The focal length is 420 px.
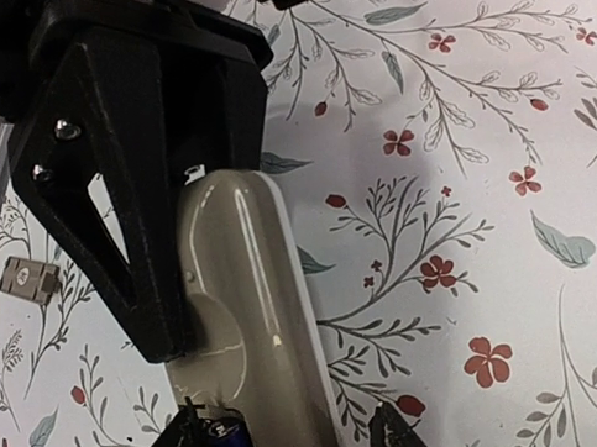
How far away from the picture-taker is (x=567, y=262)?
12.7cm

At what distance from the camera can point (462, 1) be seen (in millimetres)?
191

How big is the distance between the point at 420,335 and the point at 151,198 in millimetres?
98

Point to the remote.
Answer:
(252, 321)

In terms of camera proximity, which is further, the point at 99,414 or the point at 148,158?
the point at 99,414

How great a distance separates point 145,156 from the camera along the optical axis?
90 millimetres

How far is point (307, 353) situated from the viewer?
0.300 ft

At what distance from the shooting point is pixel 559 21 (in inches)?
6.56

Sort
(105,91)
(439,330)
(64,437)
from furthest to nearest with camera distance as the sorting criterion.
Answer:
1. (64,437)
2. (439,330)
3. (105,91)

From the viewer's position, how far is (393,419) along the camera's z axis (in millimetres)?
84

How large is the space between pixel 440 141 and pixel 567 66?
0.076 metres

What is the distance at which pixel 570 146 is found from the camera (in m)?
0.143

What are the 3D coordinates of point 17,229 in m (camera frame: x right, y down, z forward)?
(-0.185, 0.005, 0.236)

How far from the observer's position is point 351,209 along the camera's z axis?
0.164 metres

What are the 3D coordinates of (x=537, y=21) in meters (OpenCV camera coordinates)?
(0.121, -0.099, 0.171)

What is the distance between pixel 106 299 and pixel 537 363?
0.132 metres

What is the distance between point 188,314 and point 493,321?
9.8 cm

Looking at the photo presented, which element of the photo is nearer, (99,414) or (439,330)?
(439,330)
